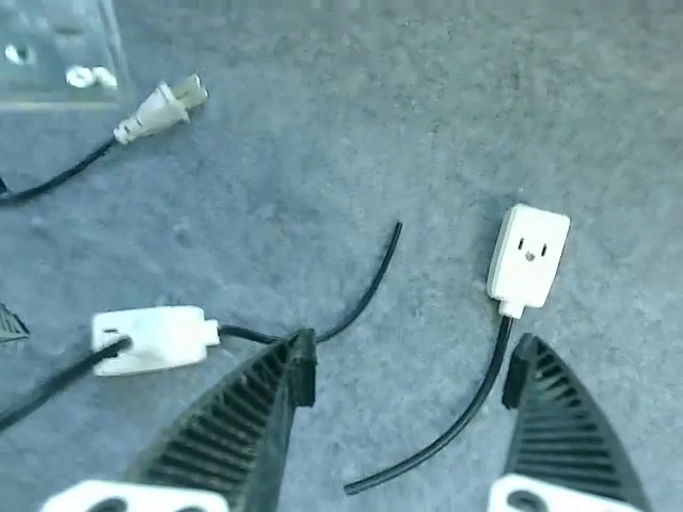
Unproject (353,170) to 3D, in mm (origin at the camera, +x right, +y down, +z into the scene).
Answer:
(0, -48, 268)

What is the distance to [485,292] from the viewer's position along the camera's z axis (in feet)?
0.849

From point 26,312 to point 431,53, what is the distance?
0.263 meters

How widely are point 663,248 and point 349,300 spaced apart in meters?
0.177

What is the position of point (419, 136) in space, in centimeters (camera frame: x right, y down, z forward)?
(3.8, -6.9, 27.5)

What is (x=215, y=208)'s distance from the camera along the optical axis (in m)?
0.260

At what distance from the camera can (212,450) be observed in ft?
0.284

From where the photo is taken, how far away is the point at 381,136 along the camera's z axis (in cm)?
27.4

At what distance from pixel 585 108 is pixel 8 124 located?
1.070ft

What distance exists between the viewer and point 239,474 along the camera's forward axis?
3.26 inches

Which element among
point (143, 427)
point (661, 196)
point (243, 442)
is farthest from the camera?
point (661, 196)

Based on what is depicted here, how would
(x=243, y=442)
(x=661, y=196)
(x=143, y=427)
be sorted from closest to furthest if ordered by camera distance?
(x=243, y=442)
(x=143, y=427)
(x=661, y=196)

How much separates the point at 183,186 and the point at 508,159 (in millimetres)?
182

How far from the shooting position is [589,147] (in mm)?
279

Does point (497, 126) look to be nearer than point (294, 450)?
No

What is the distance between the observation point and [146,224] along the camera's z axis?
25.7 cm

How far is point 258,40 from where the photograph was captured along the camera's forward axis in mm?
281

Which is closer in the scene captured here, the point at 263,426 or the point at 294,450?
the point at 263,426

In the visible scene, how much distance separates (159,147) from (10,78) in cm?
9.4

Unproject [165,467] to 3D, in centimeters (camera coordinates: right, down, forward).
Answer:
(-3.2, 3.6, 8.2)

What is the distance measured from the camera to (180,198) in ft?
0.855

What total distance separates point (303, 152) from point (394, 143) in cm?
5.2
